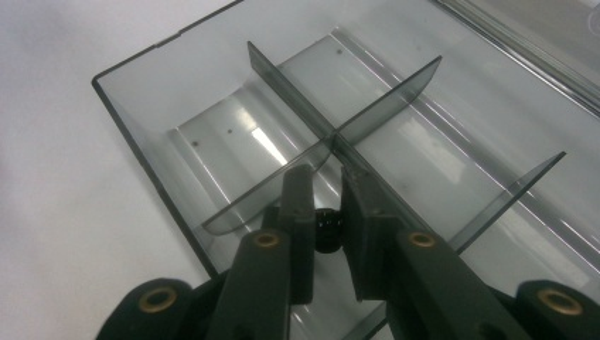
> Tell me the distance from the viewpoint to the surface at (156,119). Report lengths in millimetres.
around 154 millimetres
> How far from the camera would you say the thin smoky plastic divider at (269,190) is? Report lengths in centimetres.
around 10 centimetres
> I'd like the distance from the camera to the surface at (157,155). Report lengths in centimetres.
around 15 centimetres
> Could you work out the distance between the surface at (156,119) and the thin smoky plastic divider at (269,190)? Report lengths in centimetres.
around 9 centimetres
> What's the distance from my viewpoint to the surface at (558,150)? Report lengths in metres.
around 0.14 metres
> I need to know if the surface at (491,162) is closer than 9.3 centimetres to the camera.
nope
